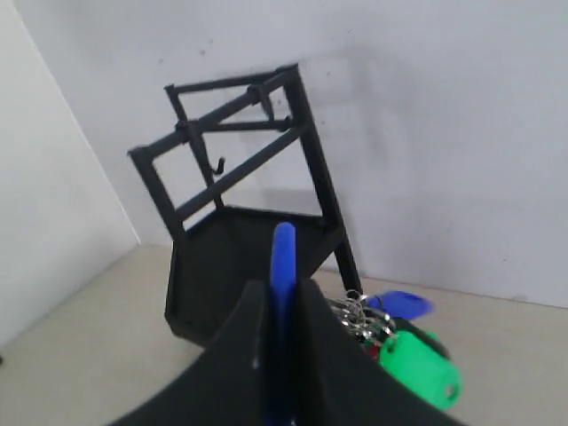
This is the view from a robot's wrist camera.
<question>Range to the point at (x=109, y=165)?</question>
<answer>The camera is 96.2 centimeters from the point at (x=109, y=165).</answer>
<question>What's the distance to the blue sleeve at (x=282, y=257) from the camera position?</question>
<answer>That's 11.5 centimeters.</answer>
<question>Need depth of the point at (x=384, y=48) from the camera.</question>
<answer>That's 50.7 centimeters.</answer>
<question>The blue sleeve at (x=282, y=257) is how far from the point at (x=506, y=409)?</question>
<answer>I'd say 48.3 centimeters.</answer>
